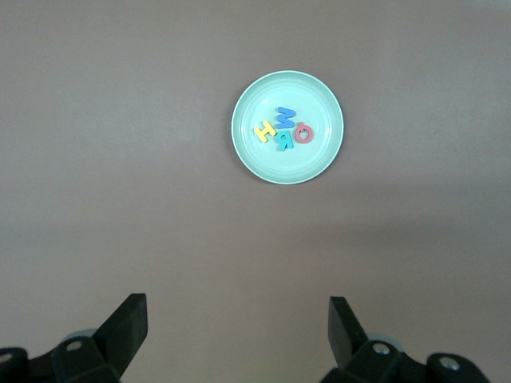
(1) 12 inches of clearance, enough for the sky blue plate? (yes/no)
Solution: Yes
